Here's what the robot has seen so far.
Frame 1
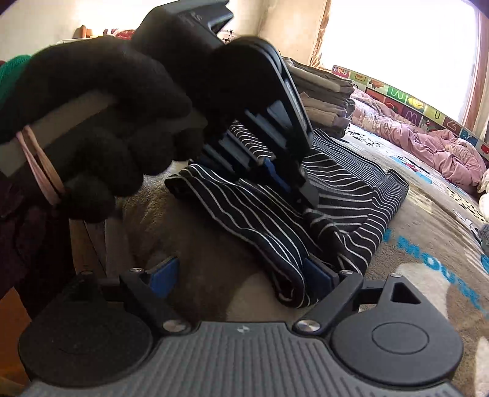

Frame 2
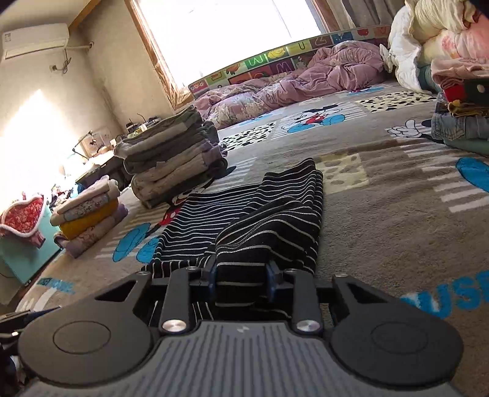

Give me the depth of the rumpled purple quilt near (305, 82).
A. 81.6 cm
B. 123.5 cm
B.

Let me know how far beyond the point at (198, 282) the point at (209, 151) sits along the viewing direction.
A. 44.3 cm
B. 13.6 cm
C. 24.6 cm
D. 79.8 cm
A.

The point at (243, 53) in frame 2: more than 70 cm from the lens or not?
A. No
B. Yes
B.

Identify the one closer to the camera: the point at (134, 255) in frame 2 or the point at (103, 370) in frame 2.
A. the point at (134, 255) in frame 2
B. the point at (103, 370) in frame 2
B.

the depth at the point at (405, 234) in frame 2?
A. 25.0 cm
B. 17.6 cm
B.

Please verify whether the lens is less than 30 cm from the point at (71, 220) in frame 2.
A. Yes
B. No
B.

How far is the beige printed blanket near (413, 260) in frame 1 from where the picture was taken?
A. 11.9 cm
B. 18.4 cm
B.

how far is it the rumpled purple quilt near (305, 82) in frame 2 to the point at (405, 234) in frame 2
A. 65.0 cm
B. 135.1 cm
B.

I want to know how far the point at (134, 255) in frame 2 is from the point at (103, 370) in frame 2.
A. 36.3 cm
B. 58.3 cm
A.

